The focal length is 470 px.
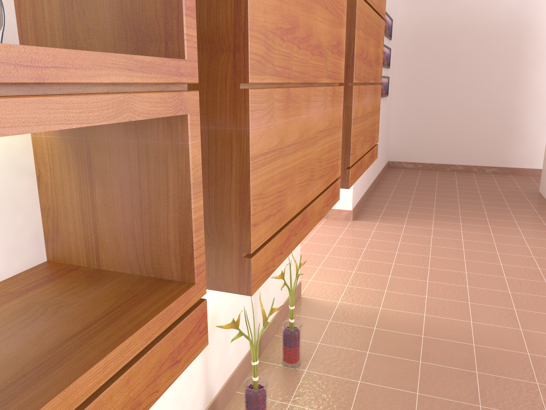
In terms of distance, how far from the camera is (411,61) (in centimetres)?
666

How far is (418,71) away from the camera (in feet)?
21.8

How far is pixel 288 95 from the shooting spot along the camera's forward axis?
111 cm

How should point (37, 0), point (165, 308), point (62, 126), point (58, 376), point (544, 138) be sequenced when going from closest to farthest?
point (62, 126), point (58, 376), point (165, 308), point (37, 0), point (544, 138)

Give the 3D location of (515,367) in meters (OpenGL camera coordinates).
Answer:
(1.09, -0.73, -2.12)

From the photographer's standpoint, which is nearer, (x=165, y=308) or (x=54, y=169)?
(x=165, y=308)

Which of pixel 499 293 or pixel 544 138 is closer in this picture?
pixel 499 293

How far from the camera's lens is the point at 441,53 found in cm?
650

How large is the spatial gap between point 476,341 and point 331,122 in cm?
146

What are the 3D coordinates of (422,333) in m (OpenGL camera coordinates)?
(0.76, -0.65, -2.41)

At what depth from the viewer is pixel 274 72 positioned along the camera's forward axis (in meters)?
1.01

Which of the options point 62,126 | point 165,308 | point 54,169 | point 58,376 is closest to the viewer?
point 62,126

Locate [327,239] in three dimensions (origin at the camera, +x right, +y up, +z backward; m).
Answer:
(0.44, -0.28, -3.84)

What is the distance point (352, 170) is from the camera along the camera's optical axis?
2026mm

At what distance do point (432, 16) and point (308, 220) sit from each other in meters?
6.04

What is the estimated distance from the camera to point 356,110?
6.56ft

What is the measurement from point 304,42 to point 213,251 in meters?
0.59

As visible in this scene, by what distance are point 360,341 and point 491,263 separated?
151 cm

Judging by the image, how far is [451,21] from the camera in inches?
251

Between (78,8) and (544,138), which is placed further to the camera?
(544,138)

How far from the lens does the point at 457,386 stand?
6.51ft

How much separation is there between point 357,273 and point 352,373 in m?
1.14

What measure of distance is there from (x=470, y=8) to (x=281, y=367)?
5901mm
